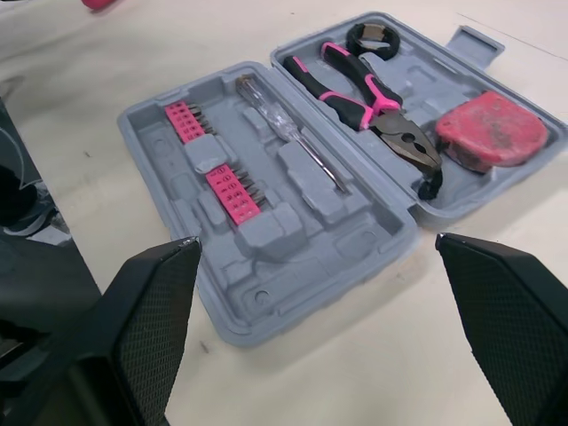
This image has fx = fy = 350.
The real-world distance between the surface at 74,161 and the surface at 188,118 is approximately 8.9 cm.
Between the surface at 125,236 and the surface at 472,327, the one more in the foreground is the surface at 472,327.
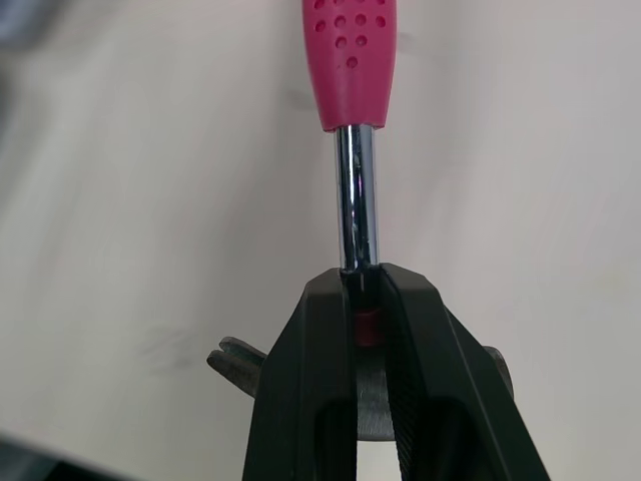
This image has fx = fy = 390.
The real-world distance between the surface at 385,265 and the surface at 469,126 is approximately 11.3 cm.
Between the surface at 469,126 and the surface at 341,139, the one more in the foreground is the surface at 341,139.
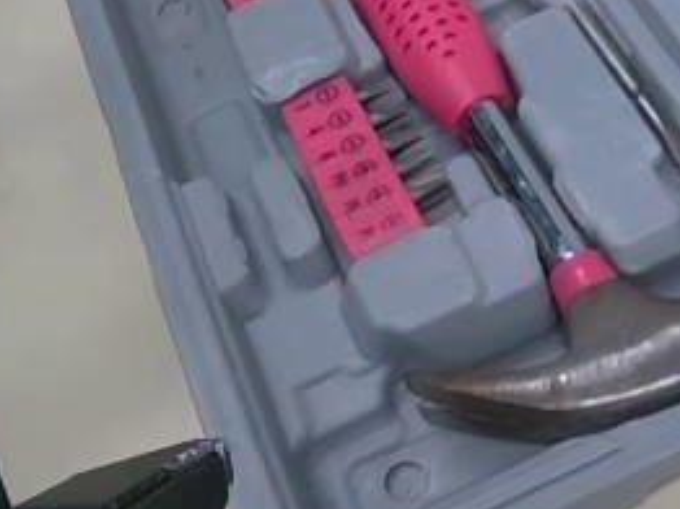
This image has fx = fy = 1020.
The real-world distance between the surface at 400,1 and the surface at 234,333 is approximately 8.4 cm.
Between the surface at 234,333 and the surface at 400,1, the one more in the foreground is the surface at 234,333.
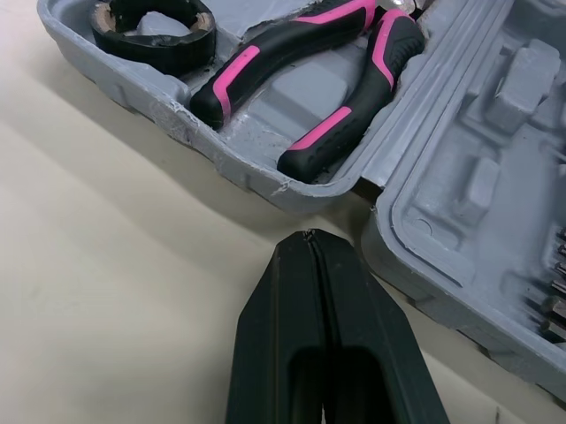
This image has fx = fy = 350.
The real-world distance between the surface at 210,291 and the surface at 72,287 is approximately 3.6 cm.
